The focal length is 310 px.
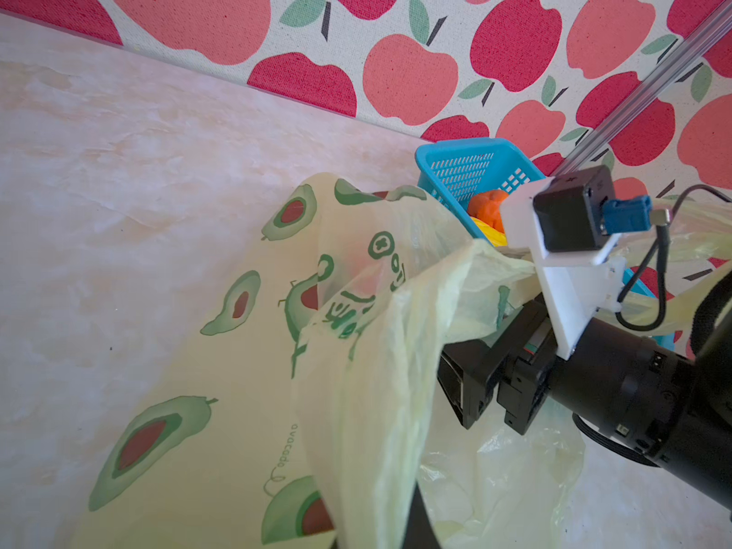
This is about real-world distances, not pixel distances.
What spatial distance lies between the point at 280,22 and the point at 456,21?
0.274 m

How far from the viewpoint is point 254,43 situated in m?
0.452

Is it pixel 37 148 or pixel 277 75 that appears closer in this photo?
pixel 37 148

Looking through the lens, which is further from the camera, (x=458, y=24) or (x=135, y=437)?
(x=458, y=24)

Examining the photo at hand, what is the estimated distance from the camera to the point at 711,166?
1.827ft

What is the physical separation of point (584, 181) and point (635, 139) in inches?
32.24

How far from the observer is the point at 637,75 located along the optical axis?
2.057ft

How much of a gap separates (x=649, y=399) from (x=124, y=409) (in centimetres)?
31.1

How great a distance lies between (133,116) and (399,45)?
389 millimetres

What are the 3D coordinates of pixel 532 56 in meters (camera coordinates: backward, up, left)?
(-0.550, 0.385, -0.314)

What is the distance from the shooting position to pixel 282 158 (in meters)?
0.409

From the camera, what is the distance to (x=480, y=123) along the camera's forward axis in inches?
25.48

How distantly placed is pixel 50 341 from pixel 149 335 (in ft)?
0.177

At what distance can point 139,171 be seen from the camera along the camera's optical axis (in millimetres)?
318

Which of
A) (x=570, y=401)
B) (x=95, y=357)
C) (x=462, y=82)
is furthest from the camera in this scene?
(x=462, y=82)

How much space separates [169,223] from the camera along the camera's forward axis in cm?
30.1

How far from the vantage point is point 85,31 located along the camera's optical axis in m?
0.408

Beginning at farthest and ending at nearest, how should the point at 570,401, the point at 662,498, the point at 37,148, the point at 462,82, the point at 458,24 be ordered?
1. the point at 462,82
2. the point at 458,24
3. the point at 662,498
4. the point at 37,148
5. the point at 570,401

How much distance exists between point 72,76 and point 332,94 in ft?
1.088

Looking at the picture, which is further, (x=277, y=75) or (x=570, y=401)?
(x=277, y=75)

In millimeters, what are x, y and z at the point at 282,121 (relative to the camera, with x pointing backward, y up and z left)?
(-449, 207, 119)

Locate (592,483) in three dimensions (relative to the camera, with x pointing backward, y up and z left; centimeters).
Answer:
(-33.6, -22.3, -26.0)

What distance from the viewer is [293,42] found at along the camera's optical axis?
1.515ft
